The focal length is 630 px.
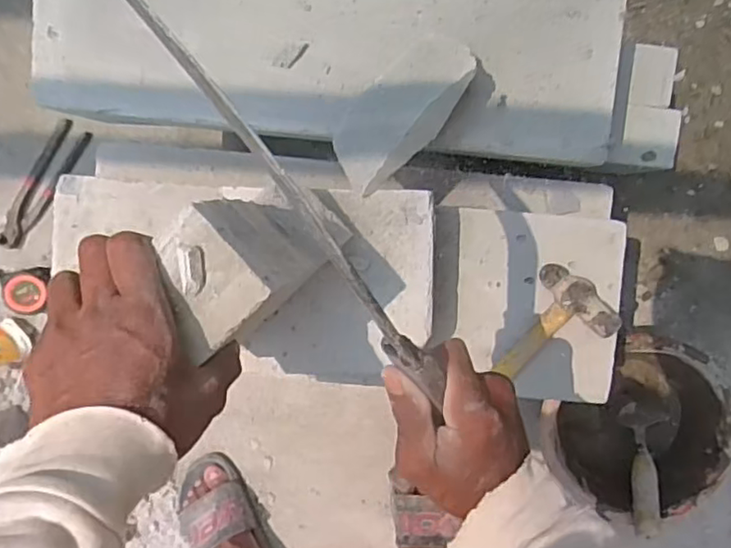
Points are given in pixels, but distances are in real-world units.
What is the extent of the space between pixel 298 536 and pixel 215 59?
787mm

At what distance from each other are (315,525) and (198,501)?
197 millimetres

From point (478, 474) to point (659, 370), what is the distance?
0.647 m

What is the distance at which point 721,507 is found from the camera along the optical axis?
103.2 centimetres

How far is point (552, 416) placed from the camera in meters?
0.870

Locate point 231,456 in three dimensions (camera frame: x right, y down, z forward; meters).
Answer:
(-0.220, 0.302, 1.065)

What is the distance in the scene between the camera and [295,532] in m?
1.078

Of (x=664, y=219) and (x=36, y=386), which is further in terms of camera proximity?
(x=664, y=219)

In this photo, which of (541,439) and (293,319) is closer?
(293,319)

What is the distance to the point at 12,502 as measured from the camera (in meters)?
0.291

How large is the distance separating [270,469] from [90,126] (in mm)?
627

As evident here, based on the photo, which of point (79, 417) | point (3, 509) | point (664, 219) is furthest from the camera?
point (664, 219)

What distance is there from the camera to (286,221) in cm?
51.7

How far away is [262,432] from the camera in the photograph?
106.4cm

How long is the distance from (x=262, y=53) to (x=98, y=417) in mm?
437

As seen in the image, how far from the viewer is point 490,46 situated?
2.093 feet

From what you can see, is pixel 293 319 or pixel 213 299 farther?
pixel 293 319

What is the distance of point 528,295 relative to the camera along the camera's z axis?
2.148 ft

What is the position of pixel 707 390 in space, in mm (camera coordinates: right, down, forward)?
(476, 163, 851)

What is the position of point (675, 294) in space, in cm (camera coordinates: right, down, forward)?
(49.5, 3.2, 98.0)

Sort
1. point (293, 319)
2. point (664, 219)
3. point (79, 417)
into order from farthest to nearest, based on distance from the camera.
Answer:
point (664, 219) > point (293, 319) > point (79, 417)

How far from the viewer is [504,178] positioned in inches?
28.39

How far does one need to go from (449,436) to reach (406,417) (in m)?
0.030
